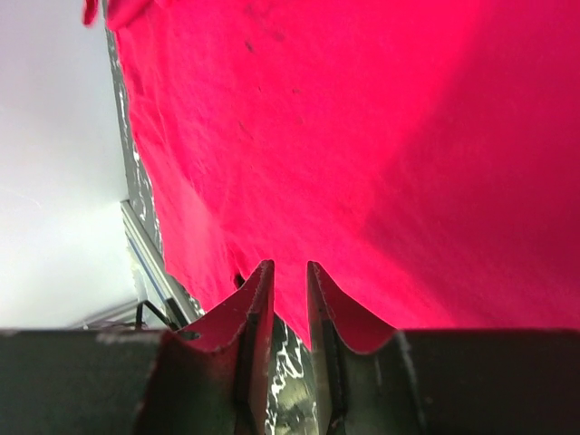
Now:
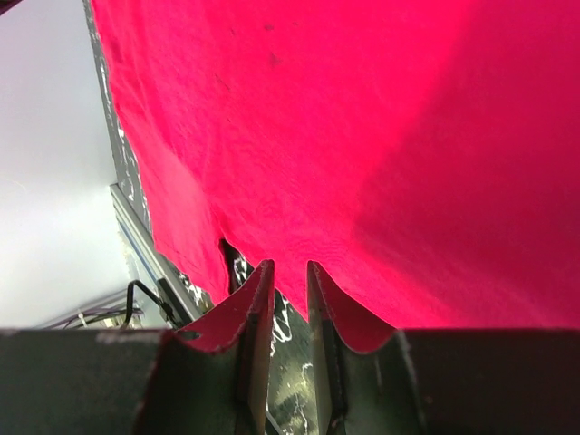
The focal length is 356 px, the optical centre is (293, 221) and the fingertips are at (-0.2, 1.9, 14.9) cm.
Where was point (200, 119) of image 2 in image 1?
[221, 160]
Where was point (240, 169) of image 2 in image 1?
[259, 213]
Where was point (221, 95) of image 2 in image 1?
[244, 142]
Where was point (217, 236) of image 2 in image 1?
[233, 272]
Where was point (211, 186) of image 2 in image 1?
[228, 223]
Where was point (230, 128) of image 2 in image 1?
[251, 173]
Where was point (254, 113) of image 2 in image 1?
[276, 164]
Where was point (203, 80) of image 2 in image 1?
[226, 124]
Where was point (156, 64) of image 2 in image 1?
[178, 103]
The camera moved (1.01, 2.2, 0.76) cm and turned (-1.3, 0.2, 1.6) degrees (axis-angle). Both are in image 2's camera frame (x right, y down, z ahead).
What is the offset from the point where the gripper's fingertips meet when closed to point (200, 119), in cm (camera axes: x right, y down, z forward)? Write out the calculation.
Match in image 1: (221, 160)
Lens distortion: small
With the camera's turn undone = (221, 160) rotated by (1.3, -0.2, -1.6) degrees = (218, 154)
Disparity in y = 154 - 119 = 35 px
Pixels from centre = 154 - 221 = -67 px
Depth = (focal length * move down - pixels from centre * move ahead) / disparity = (356 * 2.2 - (-67) * 0.76) / 35 = (783.2 - (-50.92)) / 35 = 834.12 / 35 = 23.8 cm
Right of the camera = (x - centre x) * depth / focal length = (200 - 293) * 23.8 / 356 = -6.2 cm
Down from the camera = (y - centre y) * depth / focal length = (119 - 221) * 23.8 / 356 = -6.8 cm
From the fingertips = (right, down, depth) - fingertips = (-6.2, -6.8, 23.8) - (-0.2, 1.9, 14.9) = (-6.0, -8.7, 8.9) cm
Is that point where the fingertips would close? no
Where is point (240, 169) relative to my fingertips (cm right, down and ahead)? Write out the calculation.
Match in image 1: (259, 213)
Lens distortion: small
With the camera's turn undone = (259, 213) rotated by (1.3, -0.2, -1.6) degrees = (257, 206)
Disparity in y = 206 - 169 = 37 px
Pixels from centre = 206 - 221 = -15 px
Depth = (focal length * move down - pixels from centre * move ahead) / disparity = (356 * 2.2 - (-15) * 0.76) / 37 = (783.2 - (-11.4)) / 37 = 794.6 / 37 = 21.5 cm
Right of the camera = (x - centre x) * depth / focal length = (240 - 293) * 21.5 / 356 = -3.2 cm
Down from the camera = (y - centre y) * depth / focal length = (169 - 221) * 21.5 / 356 = -3.1 cm
From the fingertips = (right, down, depth) - fingertips = (-3.2, -3.1, 21.5) - (-0.2, 1.9, 14.9) = (-3.0, -5.0, 6.6) cm
Is that point where the fingertips would close? no
